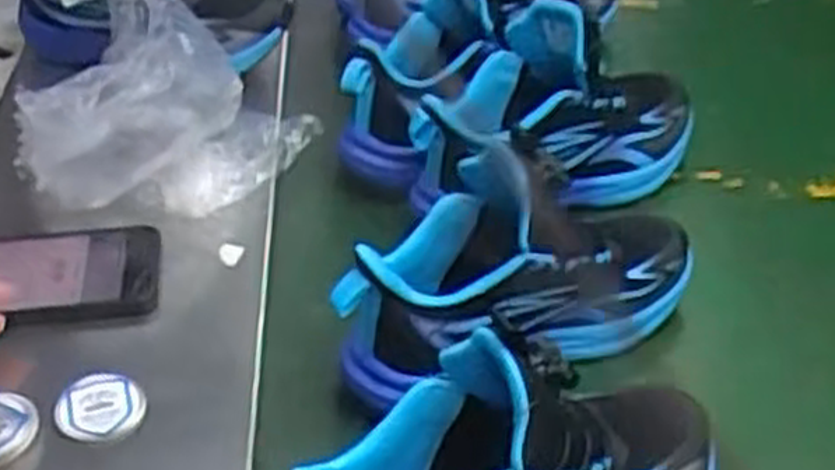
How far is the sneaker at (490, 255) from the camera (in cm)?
64.9
